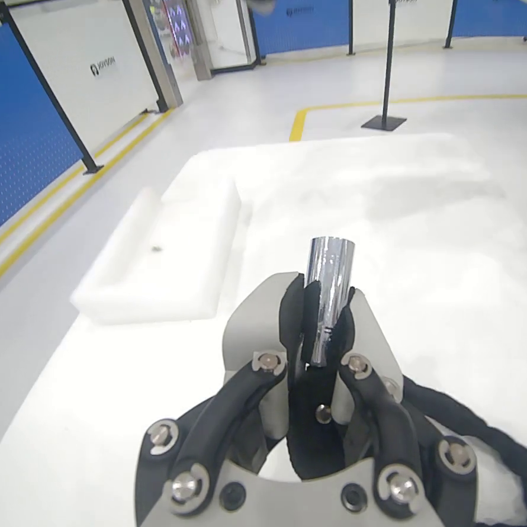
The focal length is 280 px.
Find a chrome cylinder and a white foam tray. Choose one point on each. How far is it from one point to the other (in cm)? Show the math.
Chrome cylinder: at (327, 294), depth ≈ 11.0 cm
White foam tray: at (169, 265), depth ≈ 38.3 cm
Difference in the image plane ≈ 18.9 cm
Depth difference = 38.3 − 11.0 = 27.3 cm
Total distance = √(difference in the image plane² + depth difference²) = √(18.9² + 27.3²) = 33.2 cm
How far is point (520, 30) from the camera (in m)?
3.71
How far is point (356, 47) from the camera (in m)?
4.12
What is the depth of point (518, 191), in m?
1.50
